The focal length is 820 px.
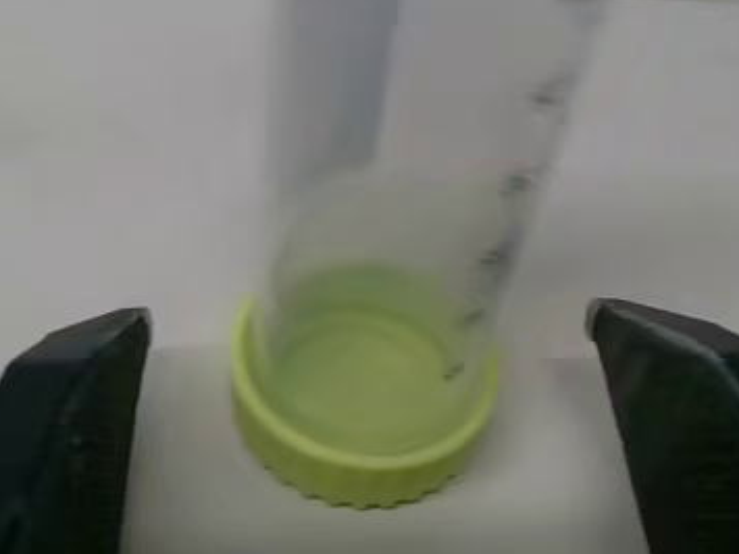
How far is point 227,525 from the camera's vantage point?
0.324 ft

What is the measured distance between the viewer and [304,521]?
101mm

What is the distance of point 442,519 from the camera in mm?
105

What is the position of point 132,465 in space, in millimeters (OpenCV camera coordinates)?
(-30, 23, 101)

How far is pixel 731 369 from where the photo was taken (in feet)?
0.25

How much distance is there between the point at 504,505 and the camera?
0.11 meters

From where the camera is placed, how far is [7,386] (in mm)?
70

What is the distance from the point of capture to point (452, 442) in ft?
0.33

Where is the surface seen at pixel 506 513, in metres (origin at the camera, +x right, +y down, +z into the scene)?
(0.017, 0.029, 0.106)

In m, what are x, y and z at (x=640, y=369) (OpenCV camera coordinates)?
(0.029, 0.010, 0.092)

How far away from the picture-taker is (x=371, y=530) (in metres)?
0.10

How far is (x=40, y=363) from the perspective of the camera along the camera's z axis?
0.07m
